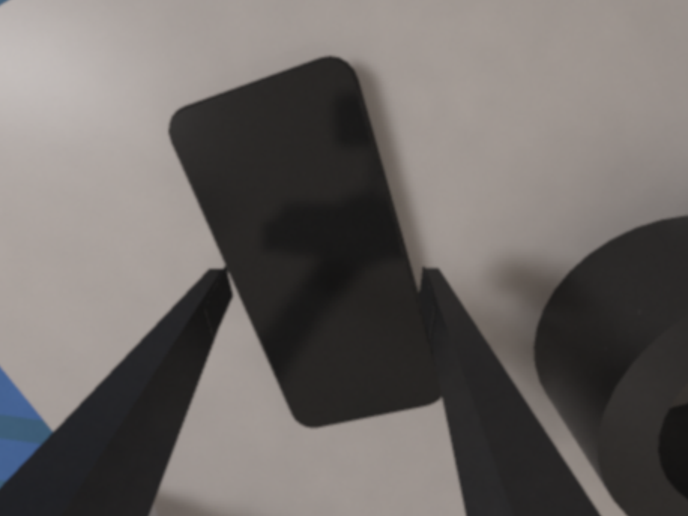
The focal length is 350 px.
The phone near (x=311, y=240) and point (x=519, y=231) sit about 8.4cm from each other.
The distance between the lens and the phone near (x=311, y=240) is 14.0cm.
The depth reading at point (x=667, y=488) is 11.8cm.
